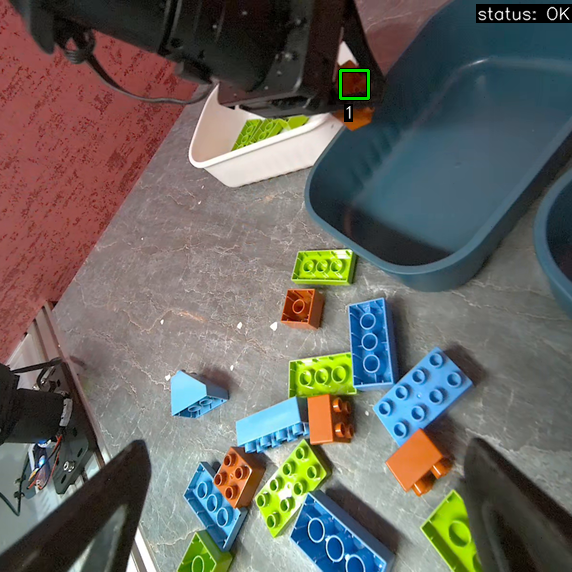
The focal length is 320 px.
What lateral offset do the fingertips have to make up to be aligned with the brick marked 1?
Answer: 4.2 centimetres to the right.
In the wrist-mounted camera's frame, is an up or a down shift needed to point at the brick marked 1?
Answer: Up.
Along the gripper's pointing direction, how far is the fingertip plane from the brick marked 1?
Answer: Approximately 20.5 centimetres.
